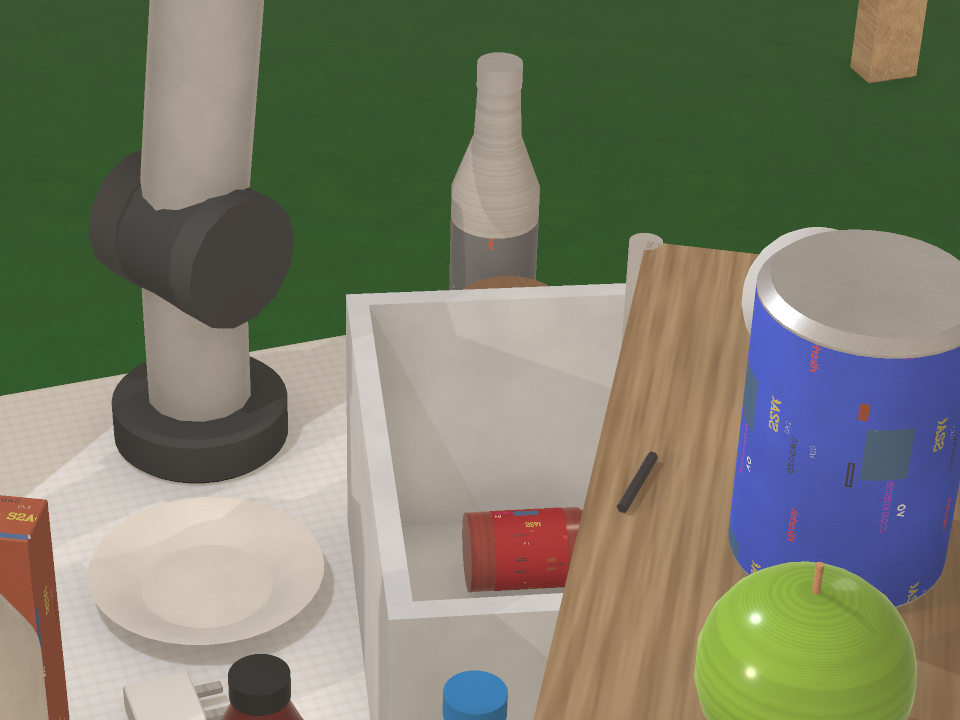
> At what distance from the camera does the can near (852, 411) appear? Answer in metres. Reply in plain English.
In camera coordinates, the can near (852, 411) has a depth of 0.7 m.
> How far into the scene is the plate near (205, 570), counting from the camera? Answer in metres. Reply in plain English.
The plate near (205, 570) has a depth from the camera of 1.4 m.
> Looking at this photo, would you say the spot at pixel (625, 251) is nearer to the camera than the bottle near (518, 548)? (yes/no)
No
